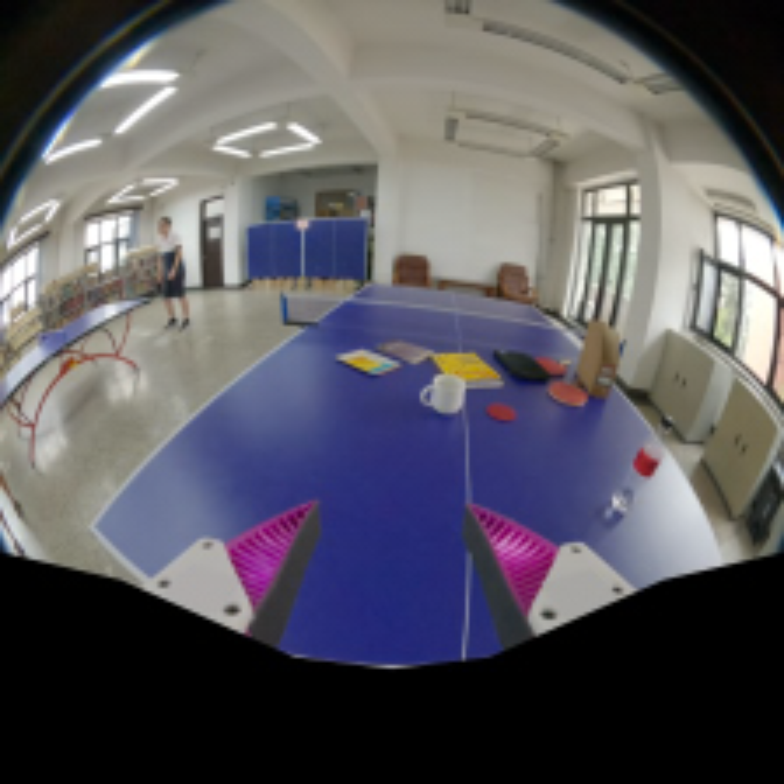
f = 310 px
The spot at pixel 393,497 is 0.0 inches above the work surface.
